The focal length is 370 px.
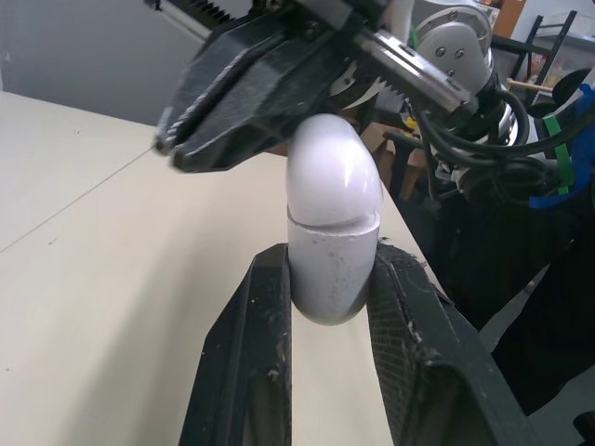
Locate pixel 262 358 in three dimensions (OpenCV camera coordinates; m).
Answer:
(-0.006, 0.022, 0.060)

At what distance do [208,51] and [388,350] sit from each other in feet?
0.244

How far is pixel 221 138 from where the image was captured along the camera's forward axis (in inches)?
2.85

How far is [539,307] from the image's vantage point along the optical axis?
89.1cm

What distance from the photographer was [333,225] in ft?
0.235

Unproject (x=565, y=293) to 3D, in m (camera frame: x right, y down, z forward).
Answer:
(0.623, 0.165, 0.844)

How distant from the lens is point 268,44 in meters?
0.091

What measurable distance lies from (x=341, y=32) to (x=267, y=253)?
0.213 ft

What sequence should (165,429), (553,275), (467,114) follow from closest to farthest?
1. (467,114)
2. (165,429)
3. (553,275)

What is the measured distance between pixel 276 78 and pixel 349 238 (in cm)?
4.1

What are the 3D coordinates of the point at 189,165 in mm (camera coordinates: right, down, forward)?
(-21, -11, 69)

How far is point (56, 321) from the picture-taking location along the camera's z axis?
22.6cm

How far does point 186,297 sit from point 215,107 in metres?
0.224

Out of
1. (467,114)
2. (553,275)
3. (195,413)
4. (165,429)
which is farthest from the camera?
(553,275)

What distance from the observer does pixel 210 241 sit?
1.141 feet

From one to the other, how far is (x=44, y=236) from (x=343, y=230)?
30.9 centimetres

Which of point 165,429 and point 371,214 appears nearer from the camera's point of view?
point 371,214

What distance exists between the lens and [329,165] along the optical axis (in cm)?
7.3

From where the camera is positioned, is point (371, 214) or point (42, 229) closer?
point (371, 214)

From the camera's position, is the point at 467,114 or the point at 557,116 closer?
the point at 467,114

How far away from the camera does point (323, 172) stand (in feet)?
0.240

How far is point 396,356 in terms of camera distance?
0.066m

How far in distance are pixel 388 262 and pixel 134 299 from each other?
23.1cm
